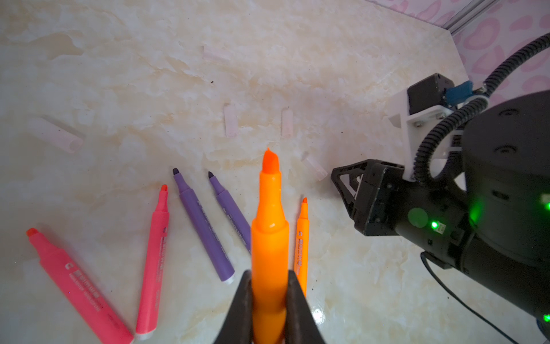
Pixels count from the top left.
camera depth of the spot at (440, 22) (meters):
0.573
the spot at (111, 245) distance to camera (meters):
0.176
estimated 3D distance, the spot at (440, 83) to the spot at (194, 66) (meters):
0.267
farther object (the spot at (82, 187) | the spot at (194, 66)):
spot at (194, 66)
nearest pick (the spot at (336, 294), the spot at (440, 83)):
spot at (440, 83)
